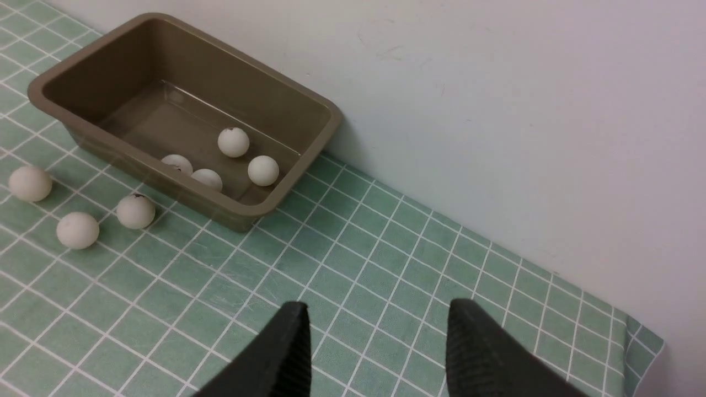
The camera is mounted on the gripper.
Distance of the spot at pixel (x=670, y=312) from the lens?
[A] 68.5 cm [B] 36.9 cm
[A] 68.5 cm
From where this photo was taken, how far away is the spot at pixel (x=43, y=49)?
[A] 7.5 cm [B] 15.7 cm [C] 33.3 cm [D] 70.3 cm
[D] 70.3 cm
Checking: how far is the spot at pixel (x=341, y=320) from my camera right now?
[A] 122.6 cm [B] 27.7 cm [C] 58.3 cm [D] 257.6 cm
[C] 58.3 cm
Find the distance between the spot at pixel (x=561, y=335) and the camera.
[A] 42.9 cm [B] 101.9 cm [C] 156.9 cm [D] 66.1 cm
[D] 66.1 cm
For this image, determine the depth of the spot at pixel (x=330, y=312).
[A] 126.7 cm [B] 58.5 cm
[B] 58.5 cm
